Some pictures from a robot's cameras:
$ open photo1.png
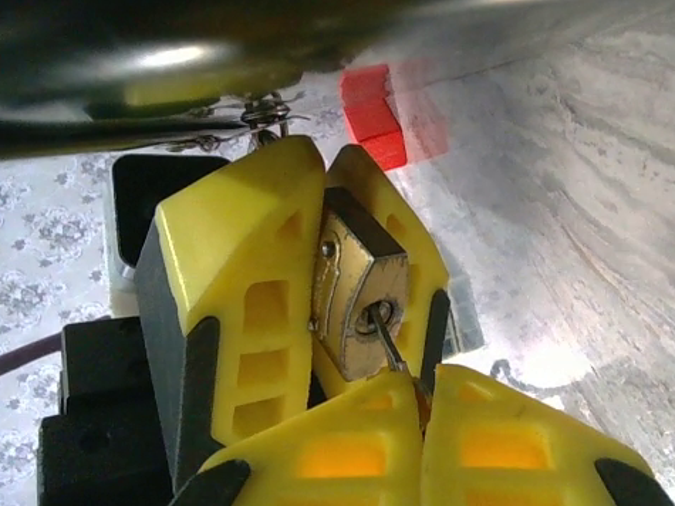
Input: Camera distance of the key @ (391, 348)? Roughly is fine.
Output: 0.11 meters.
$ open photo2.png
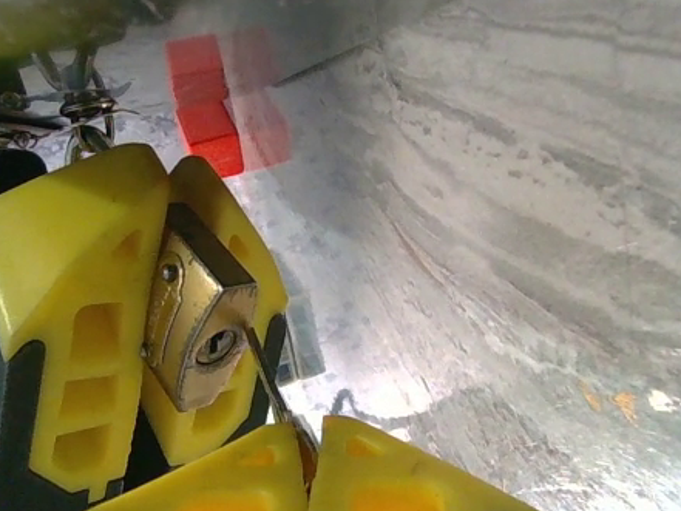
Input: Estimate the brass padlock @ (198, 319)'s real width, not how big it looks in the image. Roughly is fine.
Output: 0.02 meters.
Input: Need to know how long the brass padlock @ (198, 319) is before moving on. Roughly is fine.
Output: 0.03 meters.
